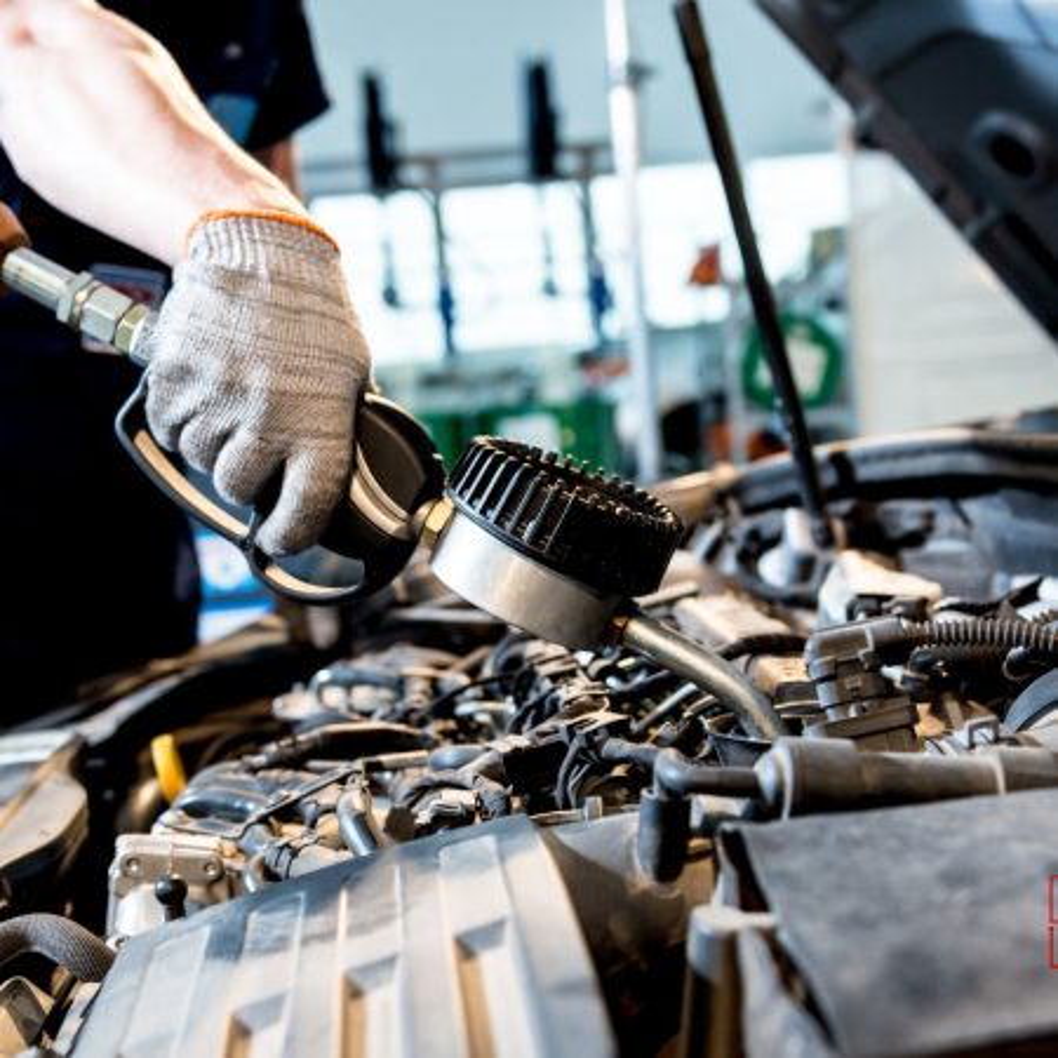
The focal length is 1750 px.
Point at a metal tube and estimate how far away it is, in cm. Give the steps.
Location: (704, 673)
Opposite edges: (628, 619), (784, 730)
Span in the image = sqrt((784 - 628)**2 + (730 - 619)**2) = 191 px
Real span ~ 9.2 cm
Depth = focal length * real span / span in the image = 1750 * 9.2 / 191 = 84.3 cm
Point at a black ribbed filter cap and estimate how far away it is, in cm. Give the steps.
Location: (567, 516)
Opposite edges: (457, 464), (668, 560)
Span in the image = sqrt((668 - 457)**2 + (560 - 464)**2) = 232 px
Real span ~ 11.0 cm
Depth = focal length * real span / span in the image = 1750 * 11.0 / 232 = 83.0 cm
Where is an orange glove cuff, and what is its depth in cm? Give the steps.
Location: (266, 217)
Opposite edges: (203, 215), (332, 236)
Span in the image = sqrt((332 - 203)**2 + (236 - 215)**2) = 131 px
Real span ~ 7.1 cm
Depth = focal length * real span / span in the image = 1750 * 7.1 / 131 = 94.8 cm
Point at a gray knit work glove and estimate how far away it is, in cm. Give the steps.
Location: (262, 370)
Opposite edges: (240, 215), (285, 553)
Span in the image = sqrt((285 - 240)**2 + (553 - 215)**2) = 341 px
Real span ~ 17.6 cm
Depth = focal length * real span / span in the image = 1750 * 17.6 / 341 = 90.3 cm
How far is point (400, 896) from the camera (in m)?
0.723
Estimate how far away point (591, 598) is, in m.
0.836
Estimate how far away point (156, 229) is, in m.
0.975
